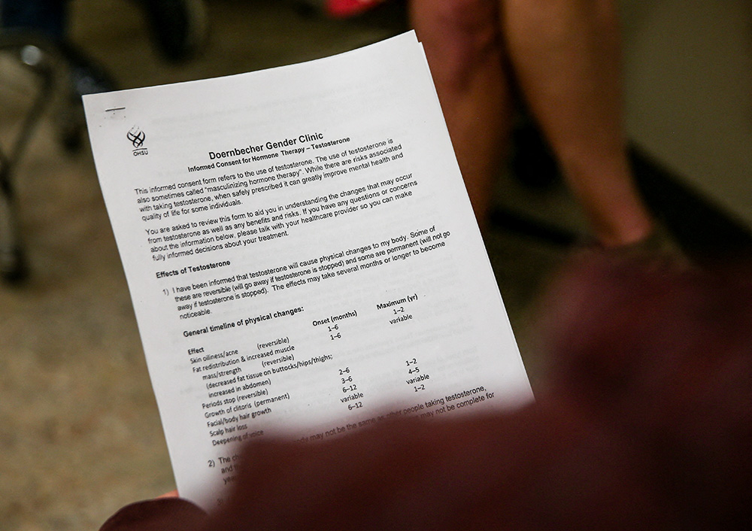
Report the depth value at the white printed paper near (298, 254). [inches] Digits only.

20.6

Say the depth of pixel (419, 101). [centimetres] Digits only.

55.7

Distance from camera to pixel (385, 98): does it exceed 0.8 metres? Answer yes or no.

No.

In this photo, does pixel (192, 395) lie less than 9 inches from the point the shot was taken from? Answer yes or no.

No.

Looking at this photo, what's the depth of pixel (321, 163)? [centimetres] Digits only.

54.4

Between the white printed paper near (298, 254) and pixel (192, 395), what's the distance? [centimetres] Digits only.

10.6

